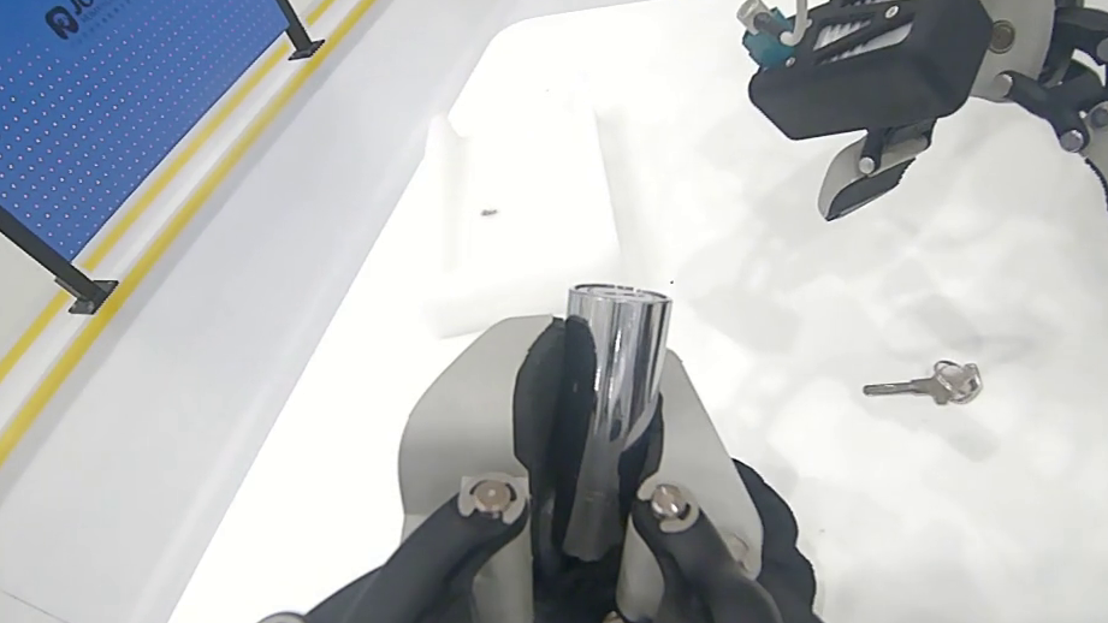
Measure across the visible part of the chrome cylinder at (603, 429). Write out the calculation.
True size ≈ 5.0 cm
Edges: (587, 559), (621, 287)
Size in the image = √((621 − 587)² + (559 − 287)²) = 274 px
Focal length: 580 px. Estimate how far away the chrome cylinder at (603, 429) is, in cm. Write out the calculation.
Distance = focal length × true size ÷ size in the image = 580 × 5.0 ÷ 274 = 10.6 cm
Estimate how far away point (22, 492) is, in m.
1.427
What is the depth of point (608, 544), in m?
0.107
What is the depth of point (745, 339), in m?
0.386
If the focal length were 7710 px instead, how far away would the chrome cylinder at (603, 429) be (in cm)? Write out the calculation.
Distance = focal length × true size ÷ size in the image = 7710 × 5.0 ÷ 274 = 140.7 cm
